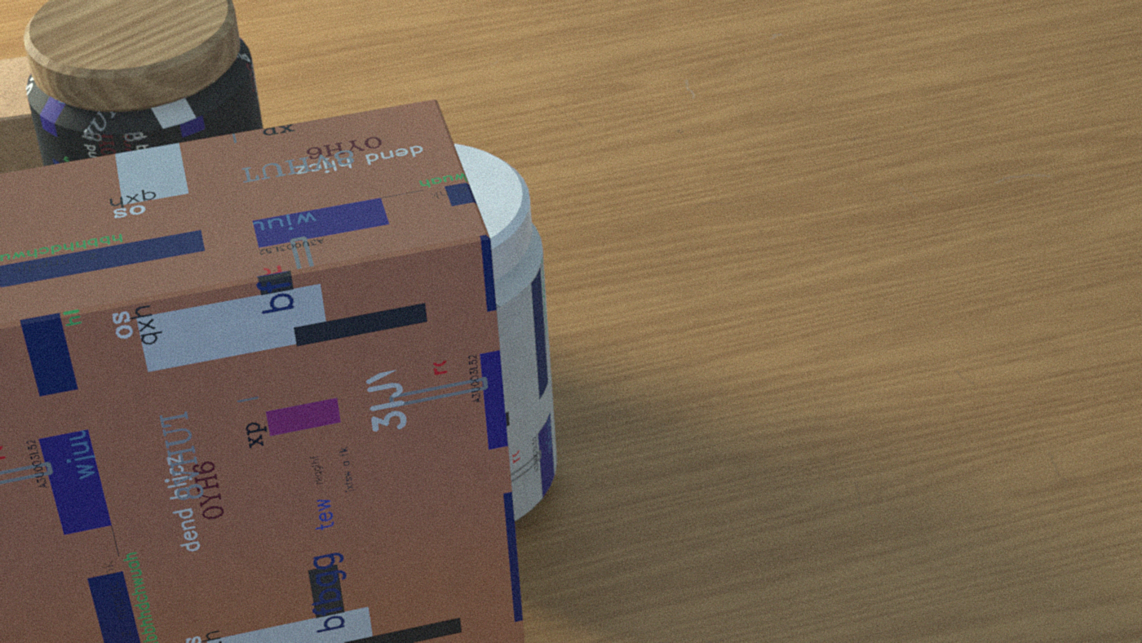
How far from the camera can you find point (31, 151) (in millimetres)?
763

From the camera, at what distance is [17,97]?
764mm

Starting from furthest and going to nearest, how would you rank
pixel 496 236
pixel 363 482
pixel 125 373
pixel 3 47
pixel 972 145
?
1. pixel 3 47
2. pixel 972 145
3. pixel 496 236
4. pixel 363 482
5. pixel 125 373

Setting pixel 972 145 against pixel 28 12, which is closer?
pixel 972 145

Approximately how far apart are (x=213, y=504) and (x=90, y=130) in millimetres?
210

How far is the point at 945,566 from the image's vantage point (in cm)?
62.8

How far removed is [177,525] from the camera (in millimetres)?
473

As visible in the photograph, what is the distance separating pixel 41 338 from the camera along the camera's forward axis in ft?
1.43

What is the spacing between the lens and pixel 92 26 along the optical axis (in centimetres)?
65.6

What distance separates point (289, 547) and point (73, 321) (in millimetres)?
82

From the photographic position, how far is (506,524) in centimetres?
49.8

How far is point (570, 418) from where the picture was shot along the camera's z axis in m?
0.69

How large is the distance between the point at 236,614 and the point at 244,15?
0.47 meters

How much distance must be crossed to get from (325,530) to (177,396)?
0.05 meters

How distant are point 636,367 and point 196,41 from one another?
7.13 inches

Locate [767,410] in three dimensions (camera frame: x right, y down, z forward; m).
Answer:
(0.064, 0.029, 0.688)

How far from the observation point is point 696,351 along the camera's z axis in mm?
714

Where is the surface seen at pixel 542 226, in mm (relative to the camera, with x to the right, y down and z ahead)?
(-10, -35, 776)

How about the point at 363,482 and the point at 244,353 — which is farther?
the point at 363,482

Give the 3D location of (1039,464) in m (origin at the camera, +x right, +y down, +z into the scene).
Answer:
(0.147, 0.045, 0.662)

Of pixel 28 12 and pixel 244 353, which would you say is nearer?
pixel 244 353

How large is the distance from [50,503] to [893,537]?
0.28 meters

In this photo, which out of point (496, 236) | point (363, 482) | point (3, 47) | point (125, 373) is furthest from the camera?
point (3, 47)
